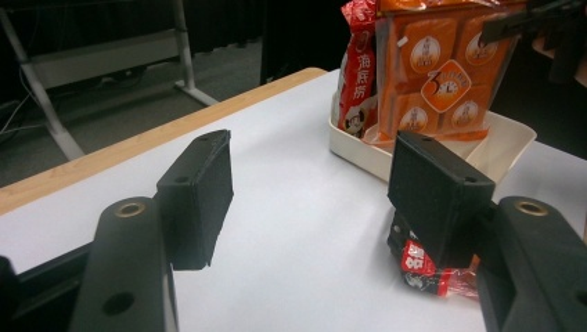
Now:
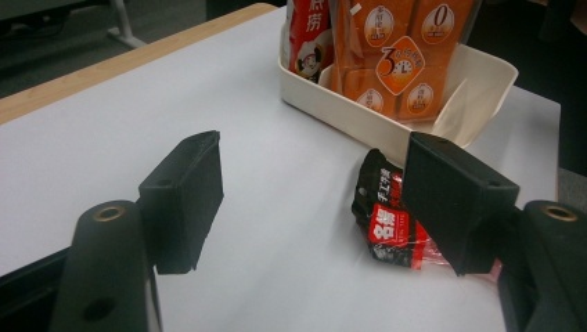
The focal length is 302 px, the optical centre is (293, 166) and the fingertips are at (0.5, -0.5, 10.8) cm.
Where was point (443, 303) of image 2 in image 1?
[467, 328]
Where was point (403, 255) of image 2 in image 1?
[431, 284]
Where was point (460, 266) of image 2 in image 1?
[439, 260]
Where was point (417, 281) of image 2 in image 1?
[443, 307]
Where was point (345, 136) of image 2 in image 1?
[383, 182]
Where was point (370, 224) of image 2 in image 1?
[402, 256]
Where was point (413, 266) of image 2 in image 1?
[439, 293]
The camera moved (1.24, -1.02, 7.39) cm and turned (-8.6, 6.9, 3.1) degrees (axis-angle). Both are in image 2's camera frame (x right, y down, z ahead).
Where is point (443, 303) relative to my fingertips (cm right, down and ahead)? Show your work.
Same point in image 1: (467, 328)
Lens distortion: small
Corrected for the turn = (467, 328) rotated by (8.6, -6.9, -3.1) degrees = (419, 259)
Disparity in y = 259 - 303 = -44 px
Pixels from centre = 259 - 166 = 93 px
Depth = (focal length * move down - pixels from centre * move ahead) / disparity = (302 * (-1.02) - 93 * 7.39) / (-44) = (-308.04 - 687.27) / (-44) = -995.31 / (-44) = 22.6 cm
Right of the camera: about 11.4 cm
Down from the camera: about 10.4 cm
From the fingertips = (right, down, depth) - fingertips = (11.4, 10.4, 22.6) - (0.5, -0.5, 10.8) = (10.9, 10.9, 11.8) cm
Between the fingers? no
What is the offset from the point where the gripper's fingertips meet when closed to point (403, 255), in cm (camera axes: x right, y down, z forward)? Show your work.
Same point in image 1: (431, 284)
Lens distortion: small
Corrected for the turn = (431, 284) rotated by (8.6, -6.9, -3.1) degrees = (389, 224)
Disparity in y = 224 - 255 = -31 px
Pixels from centre = 224 - 166 = 58 px
Depth = (focal length * move down - pixels from centre * move ahead) / disparity = (302 * (-1.02) - 58 * 7.39) / (-31) = (-308.04 - 428.62) / (-31) = -736.66 / (-31) = 23.8 cm
Right of the camera = (x - centre x) * depth / focal length = (403 - 293) * 23.8 / 302 = 8.7 cm
Down from the camera = (y - centre y) * depth / focal length = (255 - 166) * 23.8 / 302 = 7.0 cm
From the fingertips = (right, down, depth) - fingertips = (8.7, 7.0, 23.8) - (0.5, -0.5, 10.8) = (8.2, 7.5, 13.0) cm
Between the fingers? no
